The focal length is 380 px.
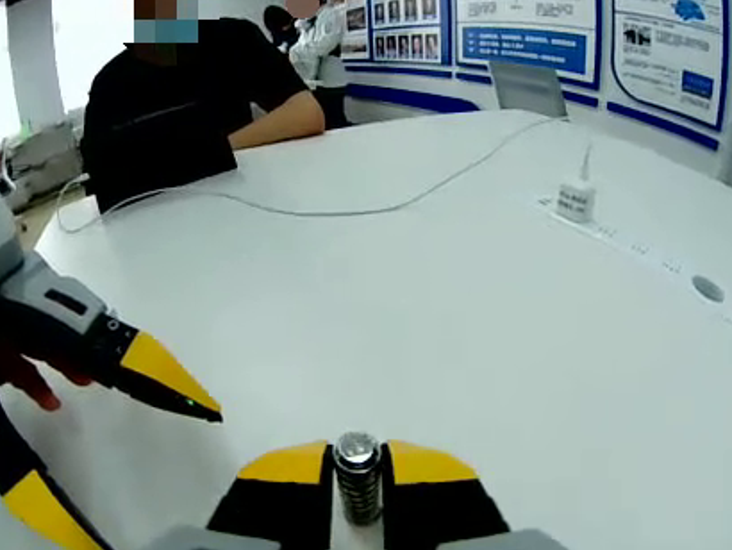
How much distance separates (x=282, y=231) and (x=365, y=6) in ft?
12.56

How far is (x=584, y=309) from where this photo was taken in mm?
237

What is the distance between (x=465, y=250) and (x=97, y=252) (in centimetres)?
38.3

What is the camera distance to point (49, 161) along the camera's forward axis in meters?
3.00

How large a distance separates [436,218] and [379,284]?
0.12m

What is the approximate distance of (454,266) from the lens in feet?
0.95

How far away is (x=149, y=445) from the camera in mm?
158

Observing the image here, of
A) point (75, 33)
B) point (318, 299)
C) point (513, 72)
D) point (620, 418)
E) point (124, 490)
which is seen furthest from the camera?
point (75, 33)

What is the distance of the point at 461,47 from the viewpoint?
2.37 metres

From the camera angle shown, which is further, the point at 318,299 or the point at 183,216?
the point at 183,216

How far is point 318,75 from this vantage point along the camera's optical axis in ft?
7.23

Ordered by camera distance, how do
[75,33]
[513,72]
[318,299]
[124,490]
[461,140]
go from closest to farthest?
[124,490], [318,299], [461,140], [513,72], [75,33]

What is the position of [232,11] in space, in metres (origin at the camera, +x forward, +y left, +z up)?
(3.505, 1.587, 3.160)

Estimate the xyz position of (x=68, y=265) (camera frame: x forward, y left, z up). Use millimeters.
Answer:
(320, 327, 9)

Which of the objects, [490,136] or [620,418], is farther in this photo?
[490,136]

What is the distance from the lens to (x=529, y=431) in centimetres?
16.3

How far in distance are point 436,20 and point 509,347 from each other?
3.07 meters

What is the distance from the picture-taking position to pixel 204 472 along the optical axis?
0.491ft

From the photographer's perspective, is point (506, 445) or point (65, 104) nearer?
point (506, 445)

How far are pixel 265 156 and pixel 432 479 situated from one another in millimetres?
595

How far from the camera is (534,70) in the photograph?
1332 millimetres

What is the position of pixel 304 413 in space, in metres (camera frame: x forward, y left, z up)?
(0.182, 0.031, -0.071)

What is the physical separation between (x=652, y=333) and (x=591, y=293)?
5.9 centimetres
